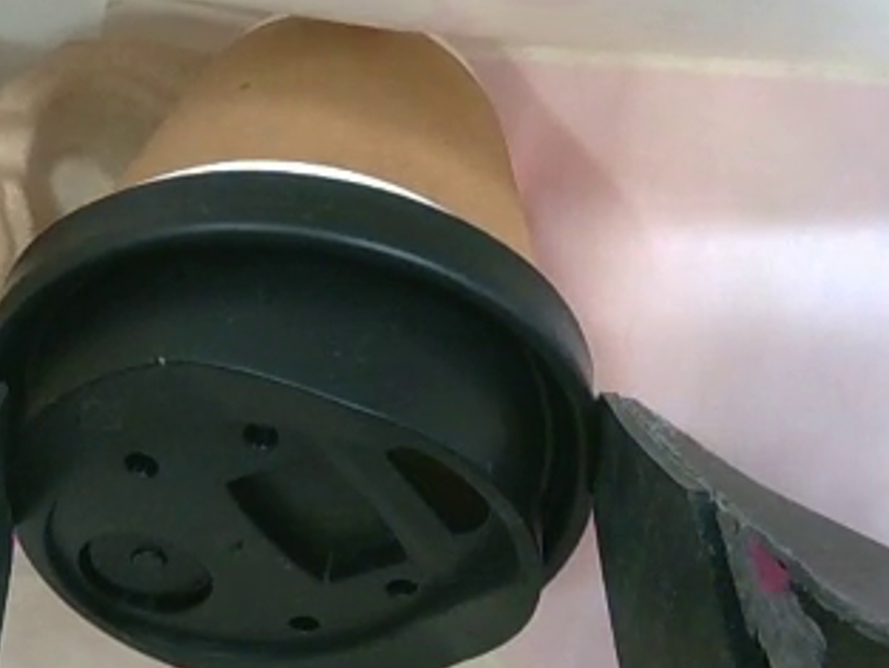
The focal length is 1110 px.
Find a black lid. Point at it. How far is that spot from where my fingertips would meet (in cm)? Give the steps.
Where the fingertips would meet: at (310, 431), depth ≈ 14.9 cm
Black lid: at (302, 459), depth ≈ 13.3 cm
Forward = object depth - fingertip depth = 13.3 - 14.9 = -1.6 cm
Right of the fingertips ≈ -0.1 cm
Down from the fingertips ≈ 0.1 cm
Distance = √(forward² + right² + down²) = √((-1.6)² + (-0.1)² + 0.1²) = 1.6 cm
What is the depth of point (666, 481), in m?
0.117
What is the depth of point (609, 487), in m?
0.139
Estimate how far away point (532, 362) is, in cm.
13.6
